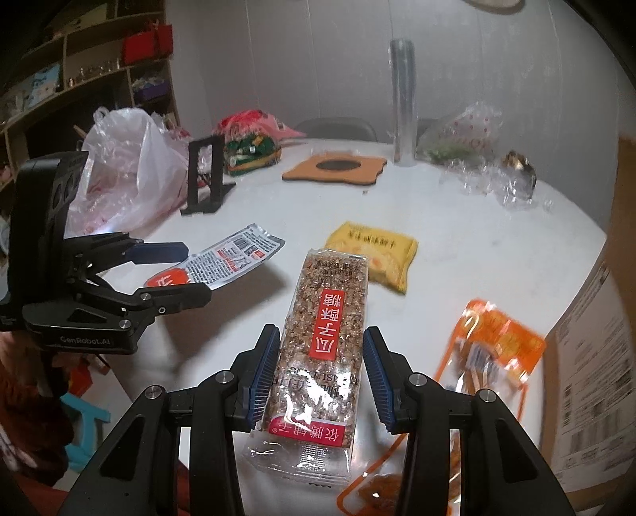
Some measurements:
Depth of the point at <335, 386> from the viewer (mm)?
about 102 millimeters

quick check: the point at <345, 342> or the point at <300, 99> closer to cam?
the point at <345, 342>

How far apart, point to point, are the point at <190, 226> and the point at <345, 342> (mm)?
about 341 millimeters

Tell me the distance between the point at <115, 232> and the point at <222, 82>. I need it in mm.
about 1565 millimeters

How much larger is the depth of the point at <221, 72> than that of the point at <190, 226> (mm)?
about 706 millimeters

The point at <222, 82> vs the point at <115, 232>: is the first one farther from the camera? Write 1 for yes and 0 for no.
1

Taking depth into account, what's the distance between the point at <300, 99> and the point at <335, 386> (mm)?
about 1358 millimeters

